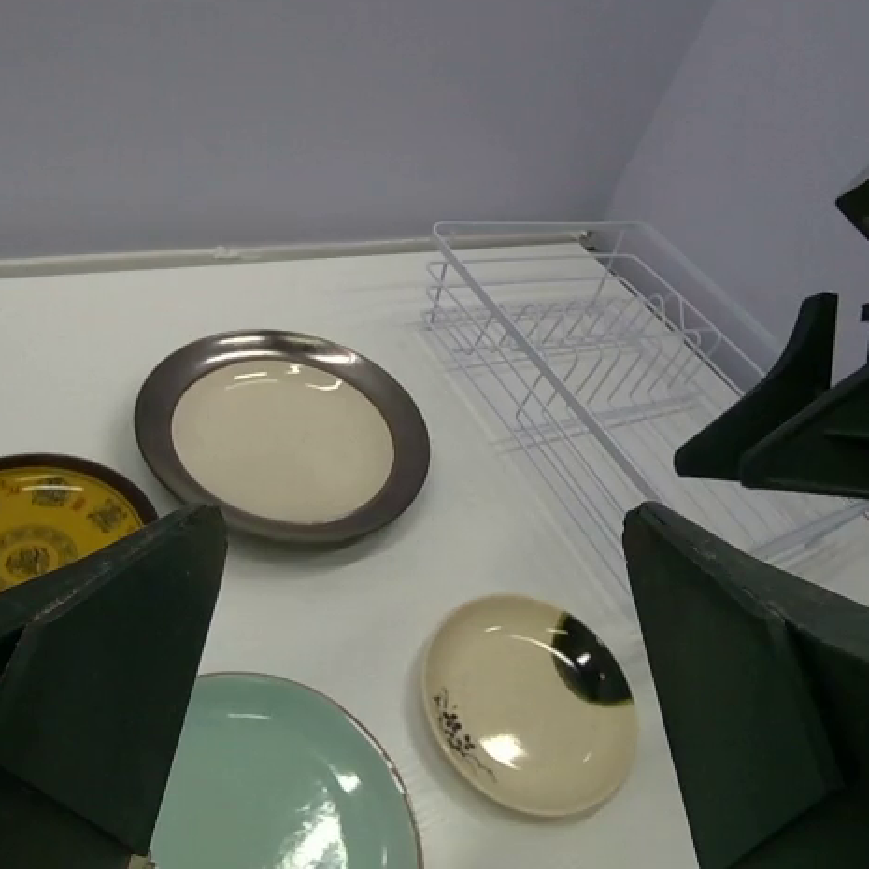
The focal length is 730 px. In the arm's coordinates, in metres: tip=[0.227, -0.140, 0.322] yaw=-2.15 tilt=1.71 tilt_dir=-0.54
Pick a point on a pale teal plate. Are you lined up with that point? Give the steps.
Pale teal plate: pixel (281, 785)
Going straight down, the gripper lands: below the picture
Gap right in the picture ≈ 0.006 m
Gap up in the picture ≈ 0.062 m
Picture right, in the arm's axes = (cos(yaw), sin(yaw)) = (cos(-2.15), sin(-2.15)) = (-0.547, -0.837)
Picture up, in the arm's axes = (-sin(yaw), cos(yaw)) = (0.837, -0.547)
Move = gap right · picture right + gap up · picture up = 0.006 · (-0.547, -0.837) + 0.062 · (0.837, -0.547) = (0.049, -0.039) m
Goal = tip + move = (0.227, -0.140) + (0.049, -0.039) = (0.276, -0.179) m
Length of the move = √(0.049² + (-0.039)²) = 0.063 m
Lined up (within 0.02 m)? 0.063 ≥ 0.02, so no
